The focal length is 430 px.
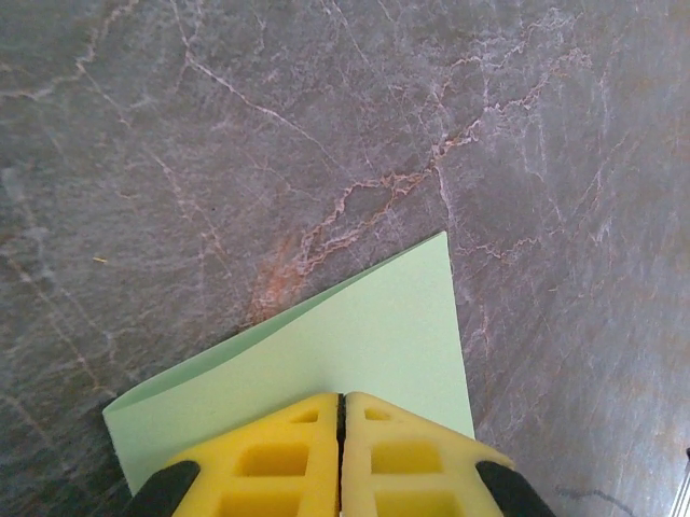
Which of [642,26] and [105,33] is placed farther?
[642,26]

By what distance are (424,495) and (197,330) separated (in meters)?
0.045

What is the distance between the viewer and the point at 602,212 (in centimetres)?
21.9

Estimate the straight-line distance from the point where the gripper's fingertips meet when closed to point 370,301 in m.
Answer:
0.027

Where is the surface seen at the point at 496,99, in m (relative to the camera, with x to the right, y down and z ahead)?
(0.051, -0.052, 0.138)

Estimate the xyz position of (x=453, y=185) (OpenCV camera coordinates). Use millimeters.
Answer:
(33, -22, 125)

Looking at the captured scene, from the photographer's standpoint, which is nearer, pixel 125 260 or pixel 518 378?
pixel 125 260

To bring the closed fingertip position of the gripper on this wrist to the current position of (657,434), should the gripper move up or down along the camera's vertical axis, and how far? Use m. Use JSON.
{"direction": "down", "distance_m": 0.113}

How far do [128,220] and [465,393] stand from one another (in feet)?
0.368

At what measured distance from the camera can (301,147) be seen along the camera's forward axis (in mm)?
86

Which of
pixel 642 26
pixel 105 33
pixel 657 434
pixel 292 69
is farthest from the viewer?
pixel 657 434

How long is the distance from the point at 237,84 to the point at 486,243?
0.096 meters

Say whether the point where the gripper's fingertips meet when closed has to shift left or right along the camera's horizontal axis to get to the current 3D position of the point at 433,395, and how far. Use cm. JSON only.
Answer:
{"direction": "right", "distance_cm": 2.6}

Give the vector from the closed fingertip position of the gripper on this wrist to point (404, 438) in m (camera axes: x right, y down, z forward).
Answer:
(0.010, -0.004, -0.022)

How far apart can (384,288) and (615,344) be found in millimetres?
218

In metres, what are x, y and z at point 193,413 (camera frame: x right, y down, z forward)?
(-0.025, 0.027, 0.073)

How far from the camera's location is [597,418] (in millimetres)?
239

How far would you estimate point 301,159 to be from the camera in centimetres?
8.7

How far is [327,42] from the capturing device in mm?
89

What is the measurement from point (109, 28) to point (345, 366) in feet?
0.250

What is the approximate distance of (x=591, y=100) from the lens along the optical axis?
19.8 centimetres

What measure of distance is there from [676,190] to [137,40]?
41.7cm

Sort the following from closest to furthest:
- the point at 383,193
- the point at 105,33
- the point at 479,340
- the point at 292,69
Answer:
1. the point at 105,33
2. the point at 292,69
3. the point at 383,193
4. the point at 479,340

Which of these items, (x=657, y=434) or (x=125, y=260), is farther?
(x=657, y=434)

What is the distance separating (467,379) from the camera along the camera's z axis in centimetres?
13.7

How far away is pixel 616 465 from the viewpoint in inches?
10.76

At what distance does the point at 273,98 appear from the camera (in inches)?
3.20
